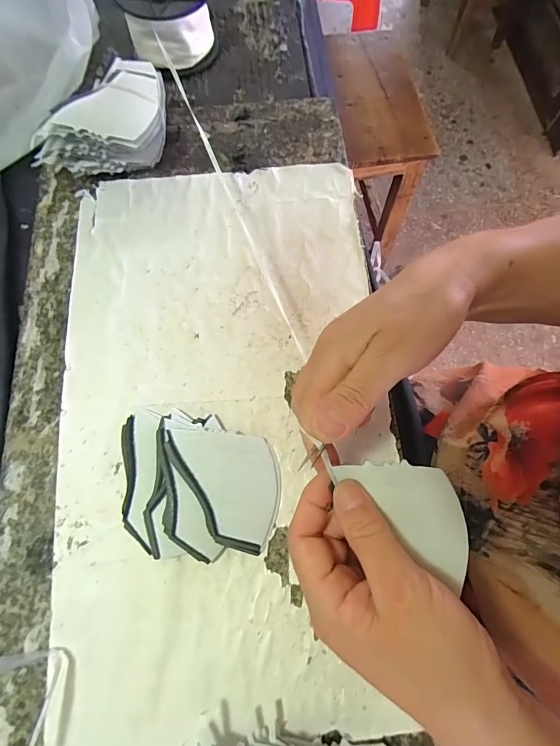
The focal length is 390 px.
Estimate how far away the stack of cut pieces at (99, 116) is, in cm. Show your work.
Endpoints: (32, 138), (165, 137)
True size ~ 12.2 cm
Size in pixels = sqrt((165 - 32)**2 + (138 - 137)**2) = 133 px
Depth = focal length * true size / size in pixels = 390 * 12.2 / 133 = 35.8 cm
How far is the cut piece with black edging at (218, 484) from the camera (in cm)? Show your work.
Endpoints: (187, 429), (257, 556)
True size ~ 10.1 cm
Size in pixels = sqrt((257 - 187)**2 + (556 - 429)**2) = 145 px
Depth = focal length * true size / size in pixels = 390 * 10.1 / 145 = 27.2 cm
